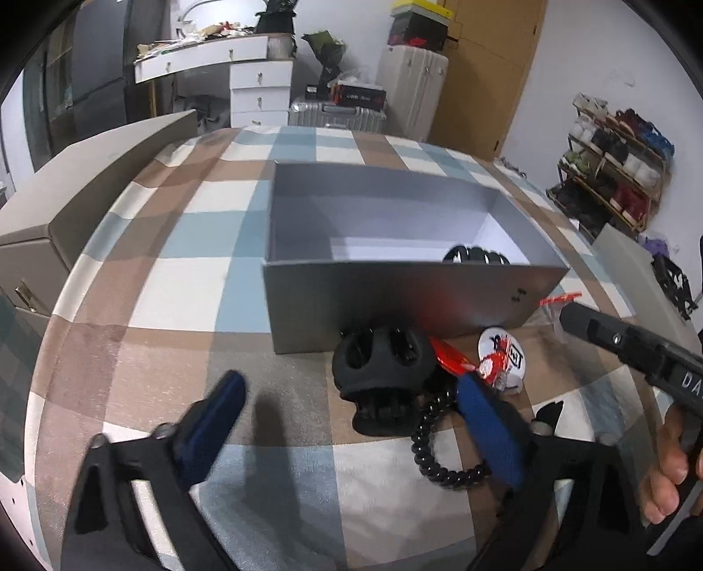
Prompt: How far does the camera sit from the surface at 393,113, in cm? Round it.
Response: I'd say 122cm.

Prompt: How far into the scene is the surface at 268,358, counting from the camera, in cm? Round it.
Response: It's roughly 14cm from the lens.

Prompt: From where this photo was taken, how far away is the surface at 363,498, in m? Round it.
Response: Roughly 0.10m.

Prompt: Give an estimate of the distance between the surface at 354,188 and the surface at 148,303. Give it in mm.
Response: It's about 160mm.

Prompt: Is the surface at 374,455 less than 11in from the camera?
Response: Yes.

